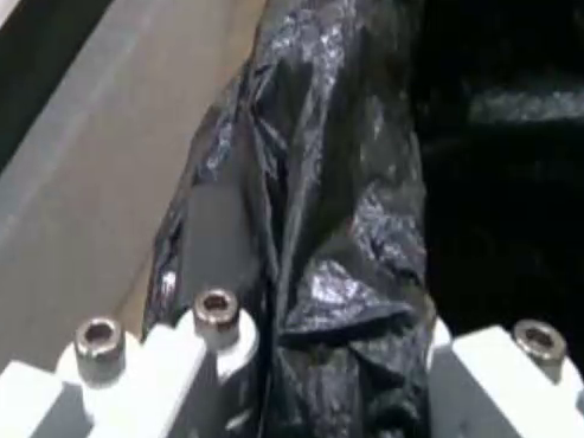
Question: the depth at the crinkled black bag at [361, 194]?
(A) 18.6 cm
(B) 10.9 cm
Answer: (B)

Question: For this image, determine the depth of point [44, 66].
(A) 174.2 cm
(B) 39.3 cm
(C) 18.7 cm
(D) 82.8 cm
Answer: (B)

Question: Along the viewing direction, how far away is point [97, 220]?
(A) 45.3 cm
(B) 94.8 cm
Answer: (A)

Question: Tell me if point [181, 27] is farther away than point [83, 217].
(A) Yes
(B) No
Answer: (A)

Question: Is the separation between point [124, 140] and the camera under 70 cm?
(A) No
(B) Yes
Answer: (B)

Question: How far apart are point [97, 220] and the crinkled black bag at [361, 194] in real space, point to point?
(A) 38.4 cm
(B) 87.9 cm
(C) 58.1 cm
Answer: (A)

